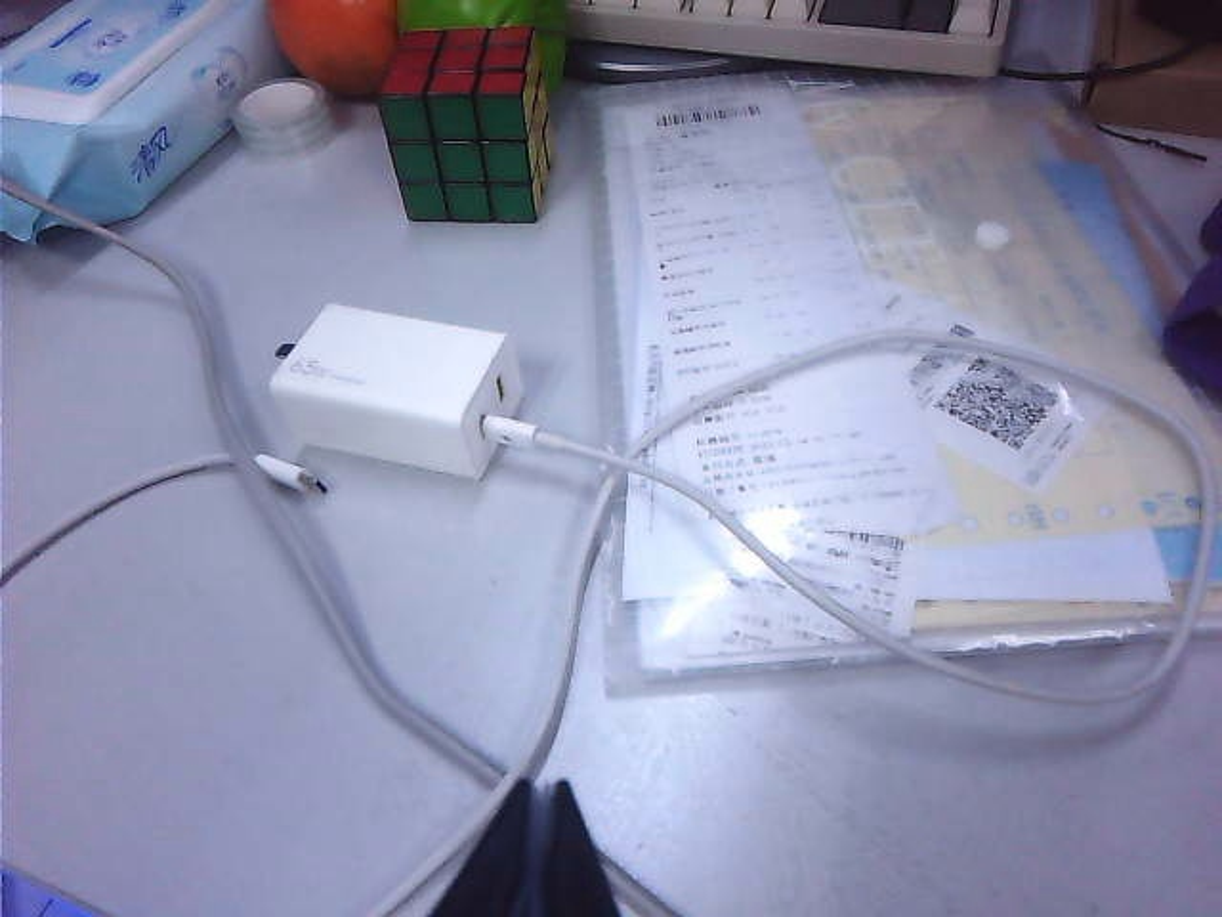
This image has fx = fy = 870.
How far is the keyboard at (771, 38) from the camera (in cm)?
41.4
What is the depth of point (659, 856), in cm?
20.9
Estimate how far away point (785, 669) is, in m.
0.237
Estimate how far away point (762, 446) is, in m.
0.277
